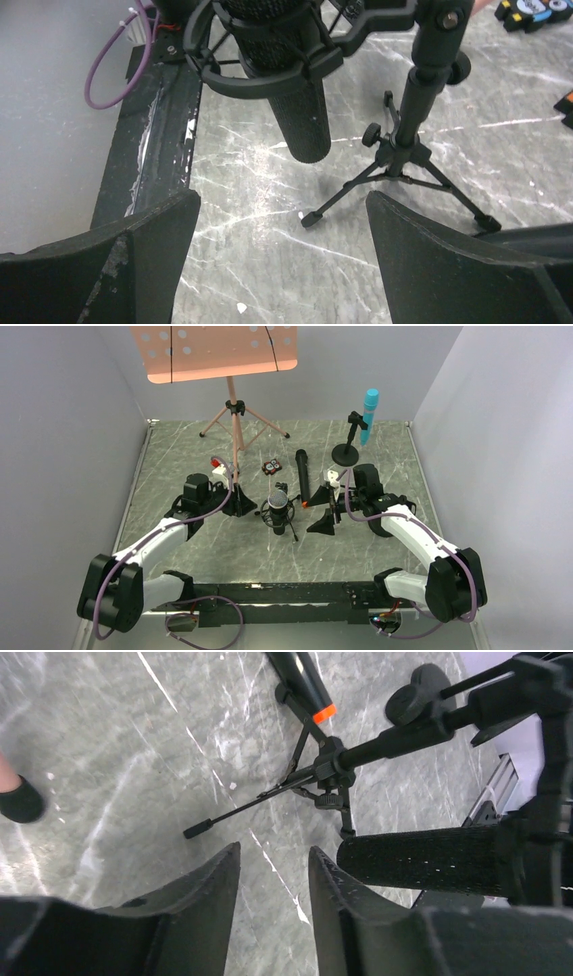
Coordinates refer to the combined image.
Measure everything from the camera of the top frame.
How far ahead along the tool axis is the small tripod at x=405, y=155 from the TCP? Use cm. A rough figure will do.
7 cm.

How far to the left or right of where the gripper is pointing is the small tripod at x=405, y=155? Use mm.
Right by 96 mm.

